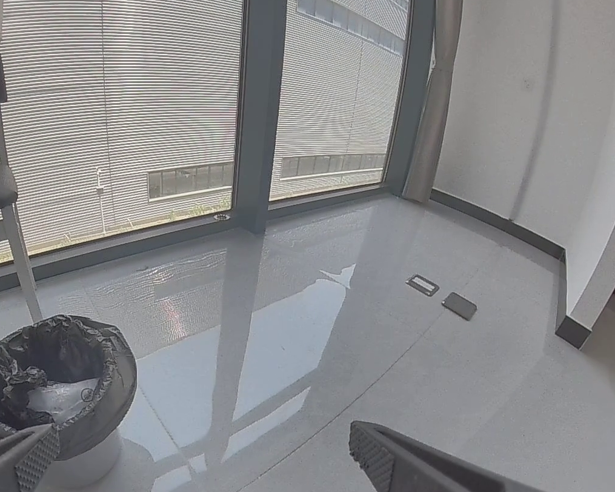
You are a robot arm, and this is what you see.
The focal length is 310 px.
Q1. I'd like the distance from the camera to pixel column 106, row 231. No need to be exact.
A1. Around 40 in

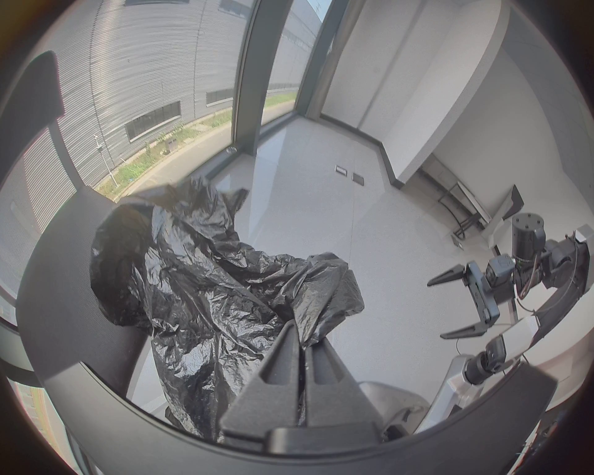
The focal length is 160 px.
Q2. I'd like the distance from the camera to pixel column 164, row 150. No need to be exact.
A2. Around 20 in

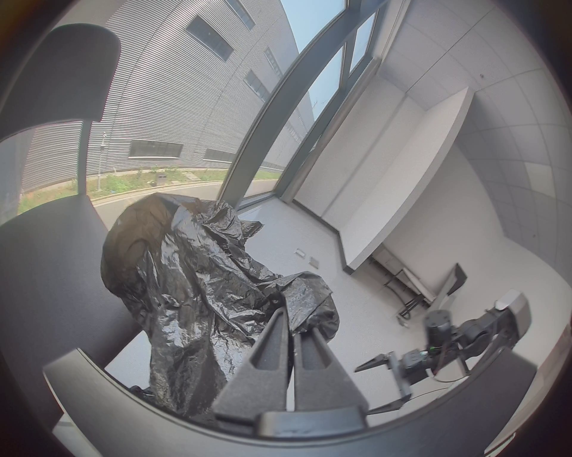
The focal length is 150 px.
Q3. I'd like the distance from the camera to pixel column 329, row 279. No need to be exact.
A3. Around 56 in

